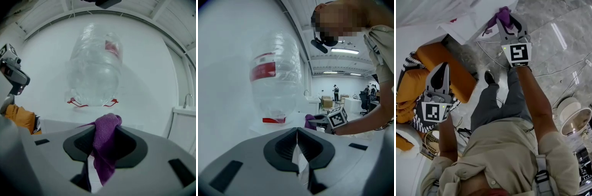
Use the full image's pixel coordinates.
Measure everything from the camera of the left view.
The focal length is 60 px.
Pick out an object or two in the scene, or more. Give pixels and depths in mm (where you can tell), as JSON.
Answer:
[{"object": "purple cloth", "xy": [104, 147], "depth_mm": 87}, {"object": "clear water bottle", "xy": [95, 73]}]

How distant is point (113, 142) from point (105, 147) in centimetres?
1.7

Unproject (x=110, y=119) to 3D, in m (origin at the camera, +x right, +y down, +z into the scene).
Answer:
(0.021, 0.039, 0.098)

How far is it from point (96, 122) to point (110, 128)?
0.026 meters

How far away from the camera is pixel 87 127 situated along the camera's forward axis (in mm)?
94

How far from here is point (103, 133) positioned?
8.9 cm

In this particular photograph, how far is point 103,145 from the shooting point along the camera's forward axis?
0.088 m

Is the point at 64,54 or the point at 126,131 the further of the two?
the point at 64,54

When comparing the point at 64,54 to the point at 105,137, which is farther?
the point at 64,54

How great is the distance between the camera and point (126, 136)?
6.5 cm

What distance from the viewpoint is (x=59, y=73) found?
0.815ft

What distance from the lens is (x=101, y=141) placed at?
0.089 metres

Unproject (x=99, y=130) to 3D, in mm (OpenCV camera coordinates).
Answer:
(1, 56, 91)

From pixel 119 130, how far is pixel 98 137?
0.129 feet

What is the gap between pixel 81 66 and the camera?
161mm

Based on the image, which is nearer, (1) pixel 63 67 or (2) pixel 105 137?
(2) pixel 105 137

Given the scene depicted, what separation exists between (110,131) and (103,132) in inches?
0.43

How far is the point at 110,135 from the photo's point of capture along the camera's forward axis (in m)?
0.089
